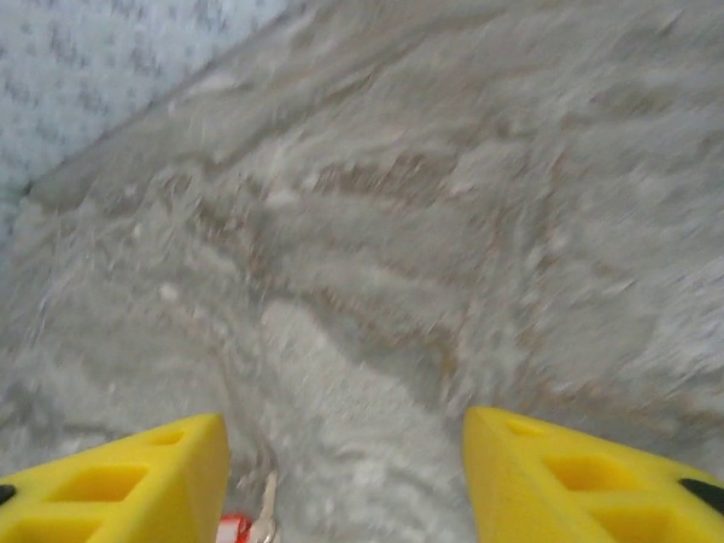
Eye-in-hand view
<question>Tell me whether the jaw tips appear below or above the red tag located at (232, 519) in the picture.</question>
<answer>The jaw tips appear above the red tag located at (232, 519) in the picture.</answer>
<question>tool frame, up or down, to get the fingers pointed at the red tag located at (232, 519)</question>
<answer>Go down.</answer>
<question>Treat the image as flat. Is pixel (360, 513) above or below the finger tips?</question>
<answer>In the image, pixel (360, 513) is below the finger tips.</answer>
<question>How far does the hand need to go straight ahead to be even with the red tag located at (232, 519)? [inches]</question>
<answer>6.0 inches in the pointing direction.</answer>
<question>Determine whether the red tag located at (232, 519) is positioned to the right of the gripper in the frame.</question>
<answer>No</answer>
